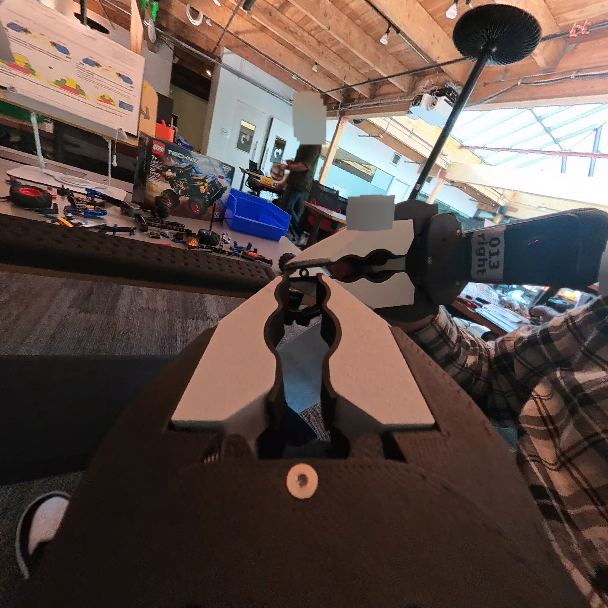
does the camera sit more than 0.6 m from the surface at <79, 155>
yes
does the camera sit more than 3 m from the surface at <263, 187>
yes
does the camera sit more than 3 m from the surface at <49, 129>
no
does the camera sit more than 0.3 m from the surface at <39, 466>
yes
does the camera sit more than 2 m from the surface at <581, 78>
yes
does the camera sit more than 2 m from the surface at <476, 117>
yes
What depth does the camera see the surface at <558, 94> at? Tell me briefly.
Roughly 3.16 m.
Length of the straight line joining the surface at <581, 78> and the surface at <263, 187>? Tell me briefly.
Around 4.49 m.
